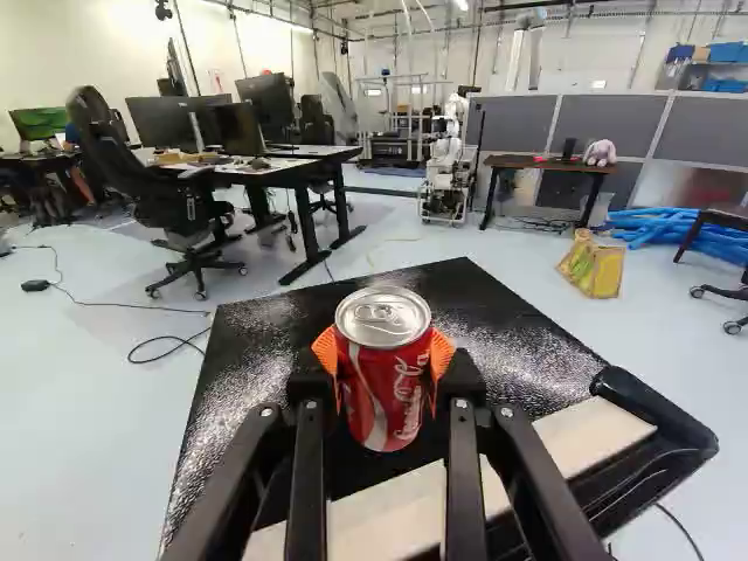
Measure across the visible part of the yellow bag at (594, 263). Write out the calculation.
Real size ≈ 30.3 cm
Edges: (582, 290), (603, 247)
Size in pixels = sqrt((603 - 582)^2 + (290 - 247)^2) = 48 px
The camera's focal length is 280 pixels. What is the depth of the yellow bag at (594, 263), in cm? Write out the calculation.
Depth = focal length * real size / size in pixels = 280 * 30.3 / 48 = 176.8 cm
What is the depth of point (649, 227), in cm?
251.4
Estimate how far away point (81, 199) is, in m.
3.66
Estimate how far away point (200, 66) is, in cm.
477.2
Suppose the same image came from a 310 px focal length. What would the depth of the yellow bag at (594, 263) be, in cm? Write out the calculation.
Depth = focal length * real size / size in pixels = 310 * 30.3 / 48 = 195.7 cm
